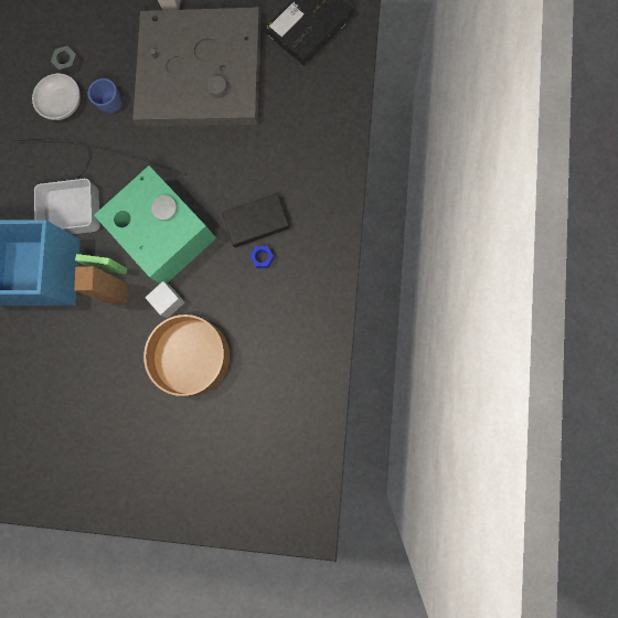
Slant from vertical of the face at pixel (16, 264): 90°
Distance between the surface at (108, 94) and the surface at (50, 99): 0.10 metres
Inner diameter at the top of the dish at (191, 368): 0.11 metres
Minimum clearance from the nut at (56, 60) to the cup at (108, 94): 0.06 metres
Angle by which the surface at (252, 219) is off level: 0°
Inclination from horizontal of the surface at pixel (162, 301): 1°
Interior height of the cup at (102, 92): 0.03 metres
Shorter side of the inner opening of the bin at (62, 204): 0.08 metres
